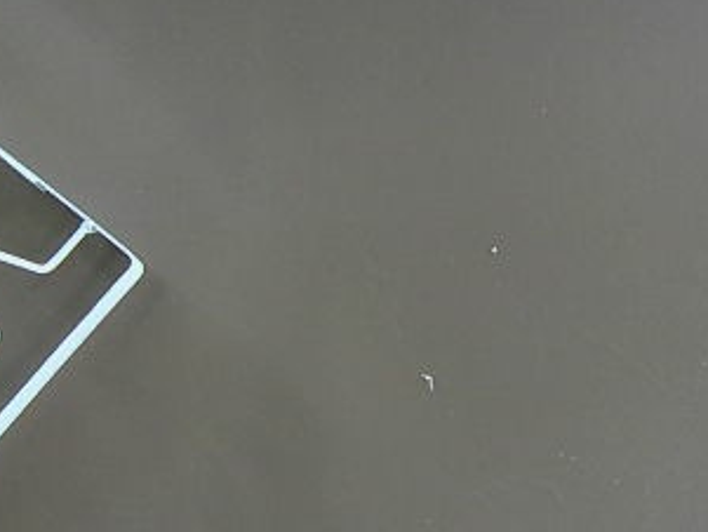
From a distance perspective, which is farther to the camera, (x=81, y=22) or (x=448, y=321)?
(x=81, y=22)

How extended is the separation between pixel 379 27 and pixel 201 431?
0.632ft

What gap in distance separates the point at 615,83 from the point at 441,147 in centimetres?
8.4

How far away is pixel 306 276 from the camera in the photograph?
47.1 cm

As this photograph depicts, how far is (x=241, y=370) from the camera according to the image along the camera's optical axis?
46.4cm

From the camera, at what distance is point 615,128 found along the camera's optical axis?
1.571ft

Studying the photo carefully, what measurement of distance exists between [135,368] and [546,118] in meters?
0.206

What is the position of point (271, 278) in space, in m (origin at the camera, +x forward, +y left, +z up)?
(0.471, 0.034, -0.006)

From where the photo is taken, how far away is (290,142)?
0.483 metres

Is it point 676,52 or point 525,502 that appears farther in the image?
point 676,52

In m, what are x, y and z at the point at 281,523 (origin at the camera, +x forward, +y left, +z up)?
(0.450, 0.029, -0.105)

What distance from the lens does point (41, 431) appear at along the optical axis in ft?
1.517

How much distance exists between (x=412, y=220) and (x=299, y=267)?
0.171 feet

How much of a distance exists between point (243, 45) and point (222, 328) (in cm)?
12.6

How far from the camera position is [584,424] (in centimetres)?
45.3

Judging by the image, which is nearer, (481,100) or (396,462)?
(396,462)

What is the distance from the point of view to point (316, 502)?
1.481 feet

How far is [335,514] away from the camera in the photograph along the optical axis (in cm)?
45.0

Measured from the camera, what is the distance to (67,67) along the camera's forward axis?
0.494 meters

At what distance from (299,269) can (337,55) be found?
0.098 meters

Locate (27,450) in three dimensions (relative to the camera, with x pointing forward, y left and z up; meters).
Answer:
(0.461, 0.131, -0.075)
